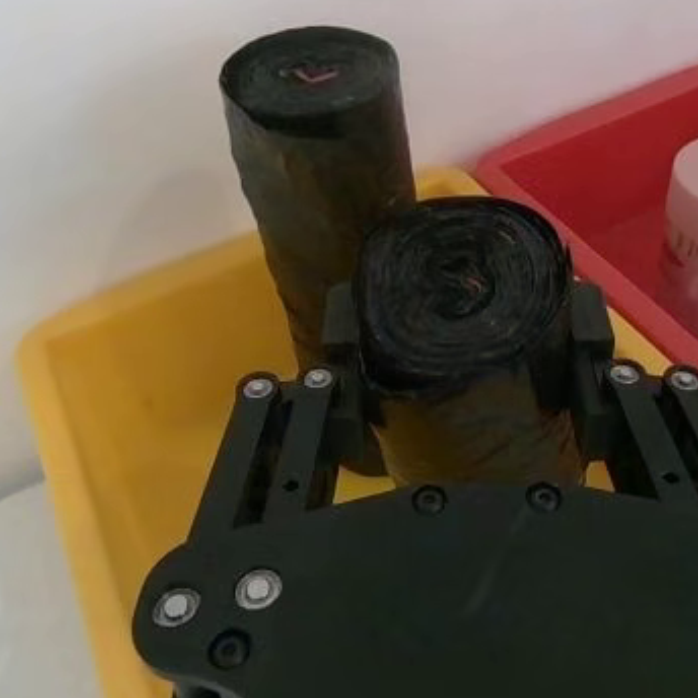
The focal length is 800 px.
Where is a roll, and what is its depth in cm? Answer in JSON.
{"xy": [465, 274], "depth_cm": 16.3}
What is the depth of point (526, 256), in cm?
16.3
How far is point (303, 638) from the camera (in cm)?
9.6
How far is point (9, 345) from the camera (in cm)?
28.2
